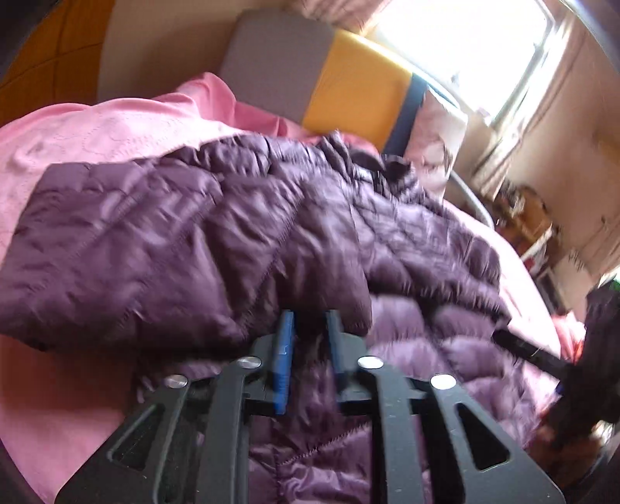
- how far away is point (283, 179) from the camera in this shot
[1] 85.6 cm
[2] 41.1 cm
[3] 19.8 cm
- [3]
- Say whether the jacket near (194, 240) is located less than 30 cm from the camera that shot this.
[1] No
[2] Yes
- [2]
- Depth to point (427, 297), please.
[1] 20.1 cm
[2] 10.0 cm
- [1]
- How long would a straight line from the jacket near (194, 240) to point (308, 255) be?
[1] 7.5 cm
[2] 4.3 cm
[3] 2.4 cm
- [1]
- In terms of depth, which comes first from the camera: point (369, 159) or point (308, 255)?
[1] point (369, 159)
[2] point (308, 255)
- [2]
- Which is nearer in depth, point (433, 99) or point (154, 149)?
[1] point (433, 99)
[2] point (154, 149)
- [2]
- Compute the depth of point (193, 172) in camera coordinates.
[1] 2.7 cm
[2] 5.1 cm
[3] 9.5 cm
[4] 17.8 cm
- [4]
